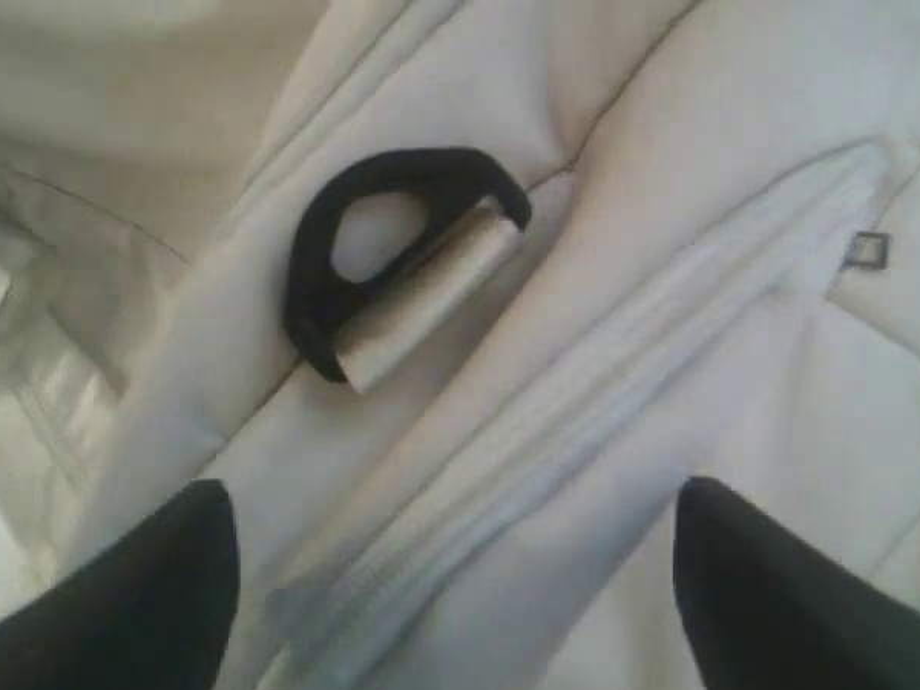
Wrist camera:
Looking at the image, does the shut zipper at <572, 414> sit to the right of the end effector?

yes

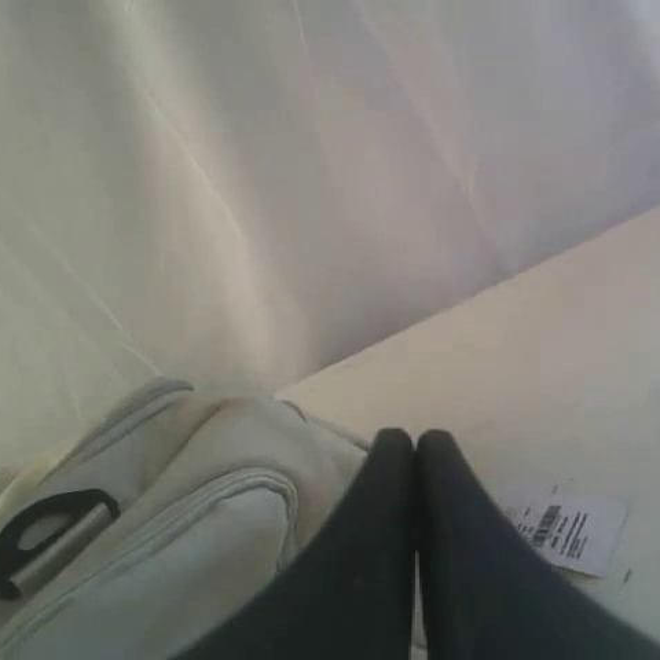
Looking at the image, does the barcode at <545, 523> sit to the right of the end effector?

yes

